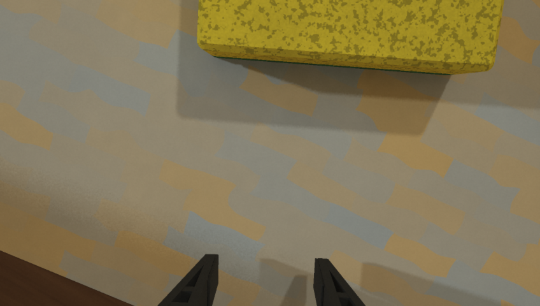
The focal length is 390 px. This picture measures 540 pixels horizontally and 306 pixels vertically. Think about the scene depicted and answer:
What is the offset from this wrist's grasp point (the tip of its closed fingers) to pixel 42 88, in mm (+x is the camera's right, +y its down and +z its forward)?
(-88, -70, 4)

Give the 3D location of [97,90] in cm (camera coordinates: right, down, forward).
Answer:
(-6.7, -2.5, 15.3)

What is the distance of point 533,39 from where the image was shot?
0.493ft

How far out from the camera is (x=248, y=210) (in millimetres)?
160

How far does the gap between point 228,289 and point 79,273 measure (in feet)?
0.21

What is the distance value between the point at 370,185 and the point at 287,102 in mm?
48

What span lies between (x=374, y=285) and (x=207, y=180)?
0.08 m

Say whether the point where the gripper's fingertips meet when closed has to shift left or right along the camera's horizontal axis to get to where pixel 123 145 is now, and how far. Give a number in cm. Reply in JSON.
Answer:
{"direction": "left", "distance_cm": 5.7}

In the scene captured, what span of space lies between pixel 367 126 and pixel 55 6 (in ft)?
0.42

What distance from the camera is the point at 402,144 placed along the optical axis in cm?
15.6

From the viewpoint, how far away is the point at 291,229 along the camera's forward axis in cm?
16.2

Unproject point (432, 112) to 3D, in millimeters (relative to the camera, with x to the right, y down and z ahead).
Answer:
(64, -16, 154)

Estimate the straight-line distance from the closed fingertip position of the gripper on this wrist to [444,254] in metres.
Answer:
0.08

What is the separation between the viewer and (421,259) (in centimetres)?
16.4

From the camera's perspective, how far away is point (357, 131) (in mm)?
156

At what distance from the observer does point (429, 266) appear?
16.4 centimetres

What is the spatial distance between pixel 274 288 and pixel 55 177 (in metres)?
0.10

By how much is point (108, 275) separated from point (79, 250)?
1.6 cm

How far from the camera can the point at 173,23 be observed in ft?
0.49

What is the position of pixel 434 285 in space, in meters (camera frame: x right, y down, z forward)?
(0.070, 0.056, 0.166)

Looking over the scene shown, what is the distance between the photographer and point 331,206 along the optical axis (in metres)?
0.16
